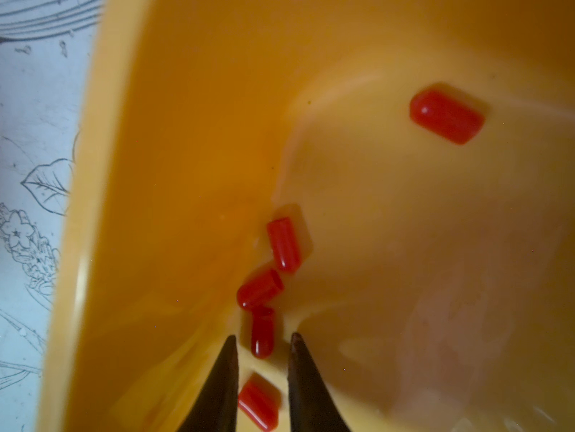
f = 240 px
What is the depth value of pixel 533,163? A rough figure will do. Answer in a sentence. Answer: I'd say 8 cm.
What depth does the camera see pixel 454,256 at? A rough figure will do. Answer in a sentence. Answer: Its depth is about 9 cm.
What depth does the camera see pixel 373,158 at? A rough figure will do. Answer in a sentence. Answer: Pixel 373,158 sits about 9 cm away.
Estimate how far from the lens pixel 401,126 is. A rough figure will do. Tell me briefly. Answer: Depth: 8 cm.
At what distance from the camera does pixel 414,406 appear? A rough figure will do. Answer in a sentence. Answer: It's roughly 10 cm from the lens.
